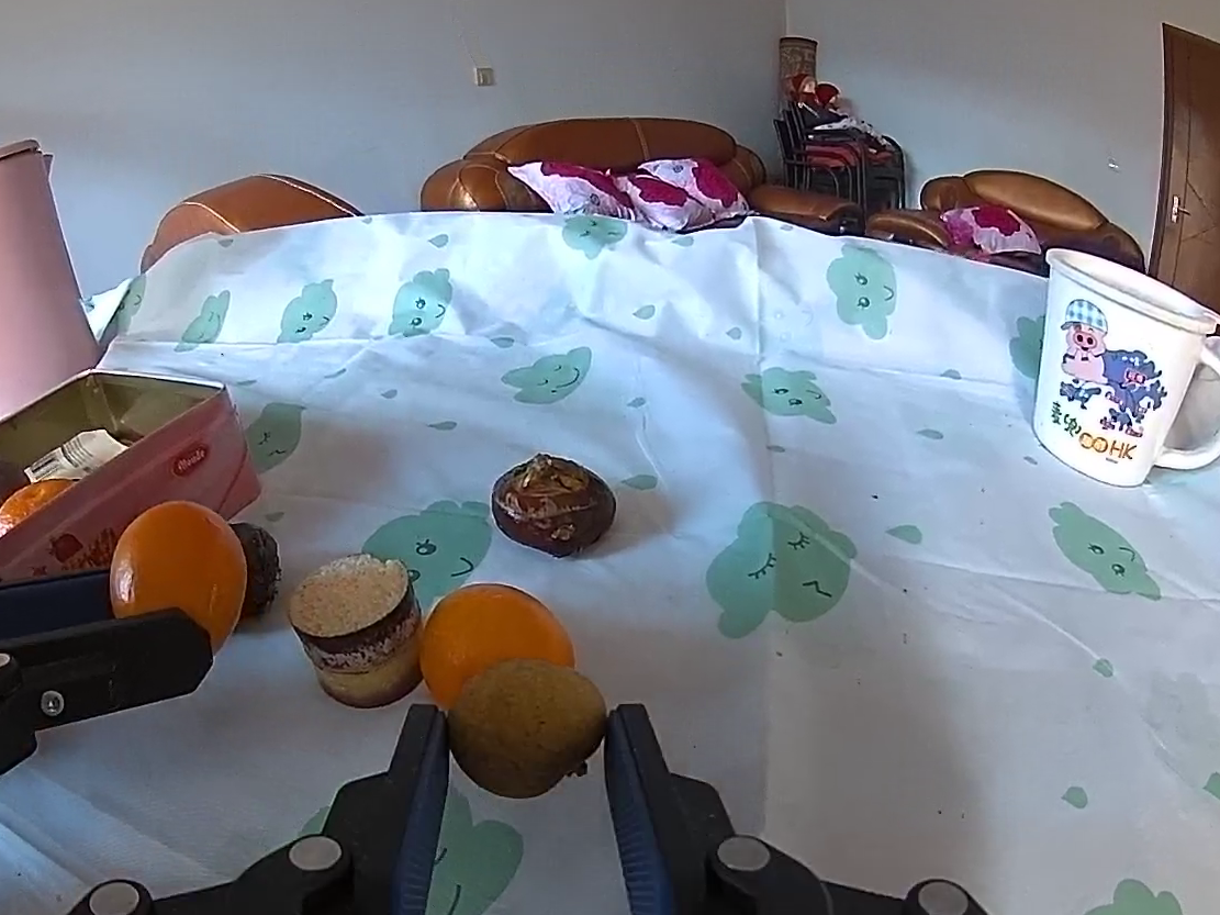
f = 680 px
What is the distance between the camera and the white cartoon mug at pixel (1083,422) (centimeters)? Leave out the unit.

23.3

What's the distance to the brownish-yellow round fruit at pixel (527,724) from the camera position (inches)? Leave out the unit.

4.4

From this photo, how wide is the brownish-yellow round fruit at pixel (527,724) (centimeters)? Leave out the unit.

2.8

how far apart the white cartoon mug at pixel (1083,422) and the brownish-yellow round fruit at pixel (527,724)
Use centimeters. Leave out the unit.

30.5

